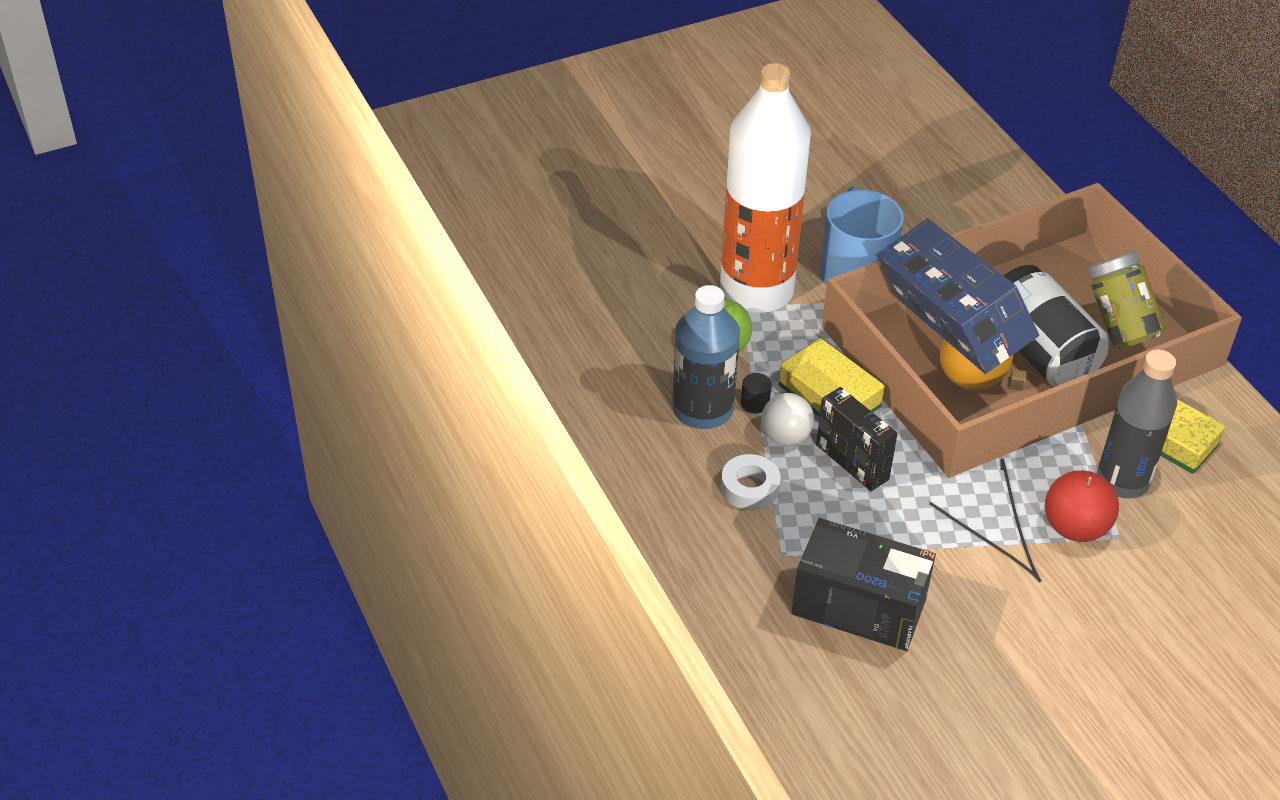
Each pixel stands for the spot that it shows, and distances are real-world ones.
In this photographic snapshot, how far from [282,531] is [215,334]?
1.515 feet

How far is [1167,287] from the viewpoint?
6.981ft

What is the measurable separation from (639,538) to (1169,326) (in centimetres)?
69.5

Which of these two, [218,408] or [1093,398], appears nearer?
[1093,398]

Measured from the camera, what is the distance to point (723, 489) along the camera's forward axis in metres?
1.936

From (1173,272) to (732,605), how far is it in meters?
0.683

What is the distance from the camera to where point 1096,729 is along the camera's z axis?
1.749m

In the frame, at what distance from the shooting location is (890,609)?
177.1cm

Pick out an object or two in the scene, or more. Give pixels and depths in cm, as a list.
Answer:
- sponge [828, 375]: 201.9 cm

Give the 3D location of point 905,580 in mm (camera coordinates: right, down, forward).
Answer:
(257, 175, 1773)

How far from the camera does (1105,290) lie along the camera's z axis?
1997 mm

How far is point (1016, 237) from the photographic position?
2.176 meters

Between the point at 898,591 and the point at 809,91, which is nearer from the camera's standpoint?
the point at 898,591

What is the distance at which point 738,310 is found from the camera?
80.83 inches

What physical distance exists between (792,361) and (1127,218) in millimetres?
454

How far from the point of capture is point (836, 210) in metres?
2.157

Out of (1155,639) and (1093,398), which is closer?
(1155,639)

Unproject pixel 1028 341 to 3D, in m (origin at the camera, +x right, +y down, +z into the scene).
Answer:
(0.412, -0.062, 1.942)
